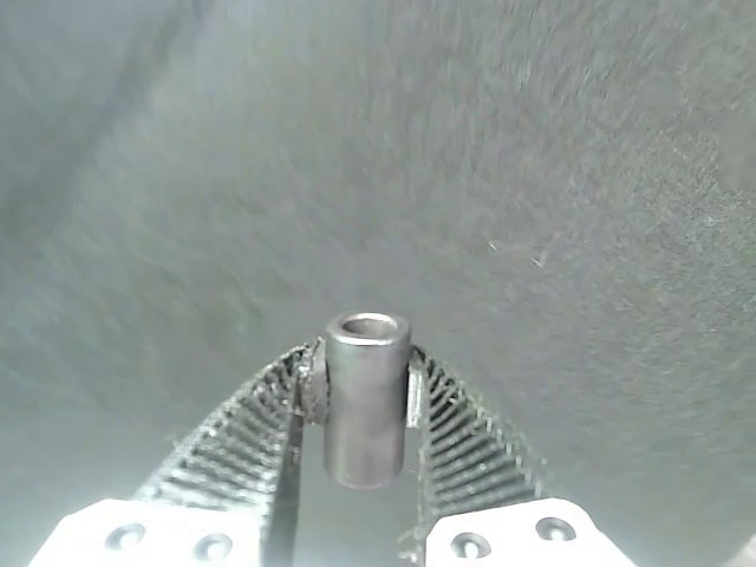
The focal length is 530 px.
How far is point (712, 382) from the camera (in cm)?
22.1
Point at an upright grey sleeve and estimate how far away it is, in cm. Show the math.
Position in the image: (365, 397)
Endpoints: (366, 488), (368, 313)
Size in pixels = √((368 − 366)² + (488 − 313)²) = 175 px
True size ≈ 4.2 cm
Depth = focal length × true size ÷ size in pixels = 530 × 4.2 ÷ 175 = 12.7 cm
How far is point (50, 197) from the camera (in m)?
0.20
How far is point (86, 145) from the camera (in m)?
0.19
